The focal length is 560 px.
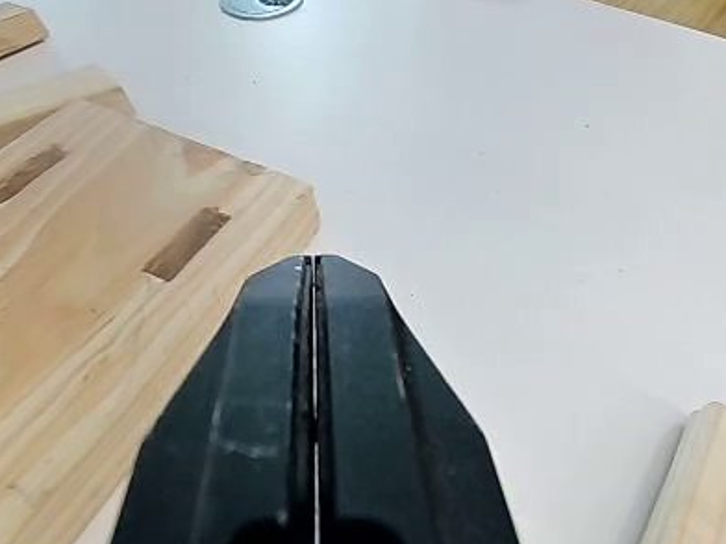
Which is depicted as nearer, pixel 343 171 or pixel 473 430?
pixel 473 430

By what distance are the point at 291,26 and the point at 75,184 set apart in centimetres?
19.7

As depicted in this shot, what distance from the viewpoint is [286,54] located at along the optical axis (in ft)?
1.110

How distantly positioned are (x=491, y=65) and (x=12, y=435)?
11.74 inches

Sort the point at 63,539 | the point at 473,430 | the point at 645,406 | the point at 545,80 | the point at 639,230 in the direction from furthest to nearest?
the point at 545,80 > the point at 639,230 > the point at 645,406 > the point at 63,539 > the point at 473,430

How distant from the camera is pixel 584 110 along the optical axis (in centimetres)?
30.2

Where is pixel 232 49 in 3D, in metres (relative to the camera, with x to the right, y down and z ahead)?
(-0.082, -0.141, 0.343)

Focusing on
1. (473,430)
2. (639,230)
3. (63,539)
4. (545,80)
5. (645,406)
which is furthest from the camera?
(545,80)

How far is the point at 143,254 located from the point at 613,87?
0.854ft

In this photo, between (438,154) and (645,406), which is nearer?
(645,406)

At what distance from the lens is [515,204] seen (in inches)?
10.19

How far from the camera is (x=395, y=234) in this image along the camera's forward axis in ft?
0.809

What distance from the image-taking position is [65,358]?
0.577 ft

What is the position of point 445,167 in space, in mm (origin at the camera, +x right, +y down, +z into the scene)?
(39, -51, 274)

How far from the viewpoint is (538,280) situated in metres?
0.232

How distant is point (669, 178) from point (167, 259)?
0.734 feet

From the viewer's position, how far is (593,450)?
0.188 metres

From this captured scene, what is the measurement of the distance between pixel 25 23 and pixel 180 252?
249mm

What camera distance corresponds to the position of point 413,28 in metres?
0.357

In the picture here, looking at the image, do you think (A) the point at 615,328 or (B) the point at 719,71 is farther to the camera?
(B) the point at 719,71

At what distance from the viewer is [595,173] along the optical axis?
27.2 centimetres

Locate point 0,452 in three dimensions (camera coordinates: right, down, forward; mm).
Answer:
(-105, 53, 157)

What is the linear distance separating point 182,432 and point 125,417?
11.8 cm
